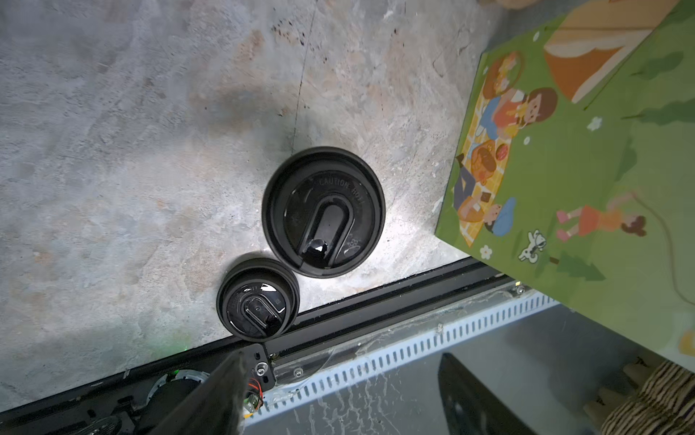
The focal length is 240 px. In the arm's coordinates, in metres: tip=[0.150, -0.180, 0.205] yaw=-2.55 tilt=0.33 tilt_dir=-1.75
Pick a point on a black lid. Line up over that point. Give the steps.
Black lid: pixel (324, 210)
Where the gripper would land: (317, 274)
Offset right in the picture ≈ 0.006 m
Offset up in the picture ≈ 0.041 m
Picture right, in the arm's axes = (cos(yaw), sin(yaw)) = (cos(-2.55), sin(-2.55)) = (-0.830, -0.558)
Picture up, in the arm's axes = (-sin(yaw), cos(yaw)) = (0.558, -0.830)
Move = offset right * picture right + offset up * picture up = 0.006 * (-0.830, -0.558) + 0.041 * (0.558, -0.830) = (0.018, -0.037) m
Goal = tip + move = (0.150, -0.180) + (0.018, -0.037) = (0.168, -0.217) m
Distance to move = sqrt(0.018^2 + (-0.037)^2) = 0.041 m
Lined up before the move (within 0.02 m)? 0.041 >= 0.02, so no
